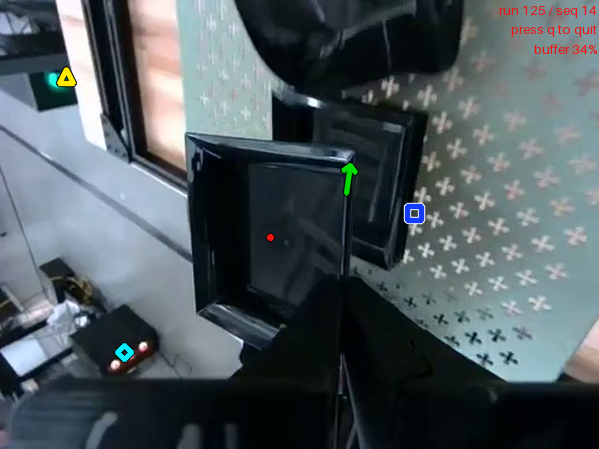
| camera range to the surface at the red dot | 13 cm |
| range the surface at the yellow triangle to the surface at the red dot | 203 cm |
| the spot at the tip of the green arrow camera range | 11 cm |
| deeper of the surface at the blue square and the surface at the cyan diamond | the surface at the cyan diamond |
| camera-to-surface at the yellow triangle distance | 178 cm |
